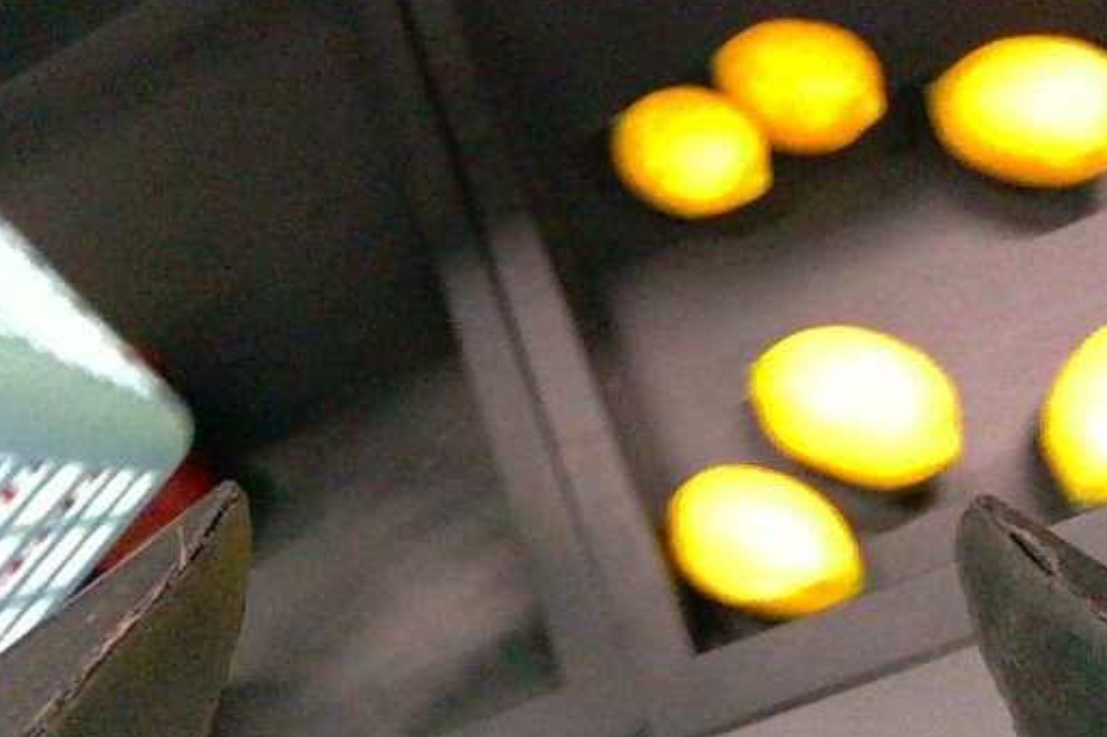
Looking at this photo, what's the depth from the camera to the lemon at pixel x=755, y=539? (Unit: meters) Close to 0.323 meters.
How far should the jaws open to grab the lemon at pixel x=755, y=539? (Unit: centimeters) I'd estimate 7.6 centimeters.
